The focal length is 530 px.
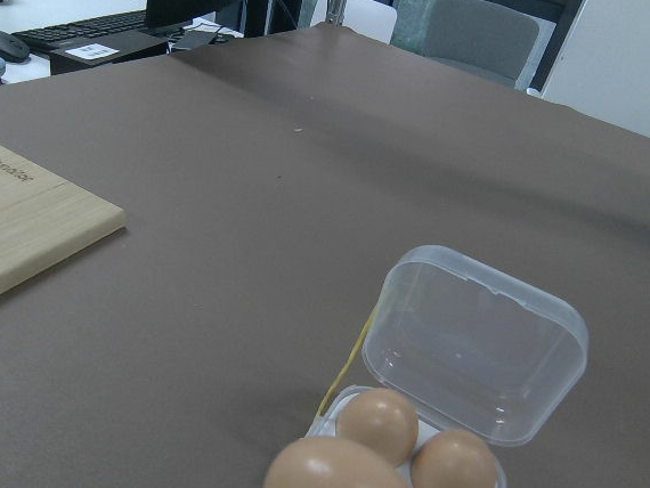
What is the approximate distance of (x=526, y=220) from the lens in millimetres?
637

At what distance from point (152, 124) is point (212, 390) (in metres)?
0.399

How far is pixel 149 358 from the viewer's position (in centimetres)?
34.3

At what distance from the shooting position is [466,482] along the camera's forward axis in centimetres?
26.0

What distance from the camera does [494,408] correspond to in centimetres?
30.1

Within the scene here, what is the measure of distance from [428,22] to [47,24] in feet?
5.334

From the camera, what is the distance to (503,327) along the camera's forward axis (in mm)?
267

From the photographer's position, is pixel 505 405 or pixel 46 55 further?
pixel 46 55

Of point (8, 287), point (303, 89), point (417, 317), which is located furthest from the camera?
point (303, 89)

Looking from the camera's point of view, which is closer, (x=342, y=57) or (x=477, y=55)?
(x=342, y=57)

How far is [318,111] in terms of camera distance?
78.7cm

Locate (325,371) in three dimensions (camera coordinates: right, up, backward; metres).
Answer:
(0.000, -0.088, -0.368)

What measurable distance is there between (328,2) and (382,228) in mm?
890

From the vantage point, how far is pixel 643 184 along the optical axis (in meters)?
0.839

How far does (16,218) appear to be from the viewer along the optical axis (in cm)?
40.2

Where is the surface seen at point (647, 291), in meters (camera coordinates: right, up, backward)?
(0.338, -0.050, -0.563)

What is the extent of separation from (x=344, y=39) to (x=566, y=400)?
3.283 feet

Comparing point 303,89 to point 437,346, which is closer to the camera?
point 437,346

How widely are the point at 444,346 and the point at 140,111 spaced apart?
51.0 centimetres

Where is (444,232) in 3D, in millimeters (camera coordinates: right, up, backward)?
(128, 13, -572)

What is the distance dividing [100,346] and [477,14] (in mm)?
2269

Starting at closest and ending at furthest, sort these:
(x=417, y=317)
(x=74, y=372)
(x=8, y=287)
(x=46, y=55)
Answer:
1. (x=417, y=317)
2. (x=74, y=372)
3. (x=8, y=287)
4. (x=46, y=55)

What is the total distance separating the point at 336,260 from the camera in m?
0.482
